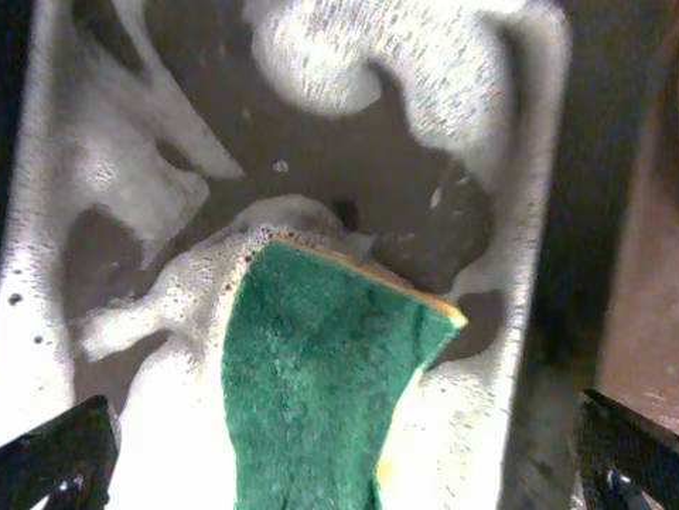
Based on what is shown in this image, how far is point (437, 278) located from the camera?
0.519 ft

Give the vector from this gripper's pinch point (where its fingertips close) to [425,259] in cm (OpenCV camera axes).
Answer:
(2.9, -3.2, 6.3)

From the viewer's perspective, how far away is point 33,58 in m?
0.148

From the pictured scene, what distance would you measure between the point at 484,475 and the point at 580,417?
8.1 centimetres

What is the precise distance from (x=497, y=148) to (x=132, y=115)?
0.125 m

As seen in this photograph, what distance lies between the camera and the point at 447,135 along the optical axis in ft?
0.517

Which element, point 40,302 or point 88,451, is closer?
point 88,451

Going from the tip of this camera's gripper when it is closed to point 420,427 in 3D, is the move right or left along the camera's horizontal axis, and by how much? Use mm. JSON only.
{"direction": "right", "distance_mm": 28}

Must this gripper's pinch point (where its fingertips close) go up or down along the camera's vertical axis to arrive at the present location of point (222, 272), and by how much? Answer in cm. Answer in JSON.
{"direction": "up", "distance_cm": 2.8}

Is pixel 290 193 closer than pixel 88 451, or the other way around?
pixel 88 451

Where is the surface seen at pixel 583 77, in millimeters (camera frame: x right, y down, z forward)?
(84, -61, 154)

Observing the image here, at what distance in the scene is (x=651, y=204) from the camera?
0.166 m

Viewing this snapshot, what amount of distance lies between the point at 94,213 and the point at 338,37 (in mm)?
102

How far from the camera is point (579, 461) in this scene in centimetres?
9.2

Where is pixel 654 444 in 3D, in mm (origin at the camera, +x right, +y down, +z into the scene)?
(49, 30, 70)

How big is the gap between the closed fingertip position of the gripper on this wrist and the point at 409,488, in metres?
0.084

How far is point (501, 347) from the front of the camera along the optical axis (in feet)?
0.520

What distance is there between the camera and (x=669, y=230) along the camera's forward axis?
16.6 cm

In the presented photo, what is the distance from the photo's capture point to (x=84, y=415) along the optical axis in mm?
85

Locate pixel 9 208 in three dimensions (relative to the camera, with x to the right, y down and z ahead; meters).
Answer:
(-0.106, -0.015, 0.148)

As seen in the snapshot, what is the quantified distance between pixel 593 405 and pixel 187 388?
0.409 ft

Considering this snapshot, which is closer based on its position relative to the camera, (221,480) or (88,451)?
(88,451)

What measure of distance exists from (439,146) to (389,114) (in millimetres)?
20

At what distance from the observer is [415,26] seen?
0.517 feet

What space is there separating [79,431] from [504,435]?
0.132 meters
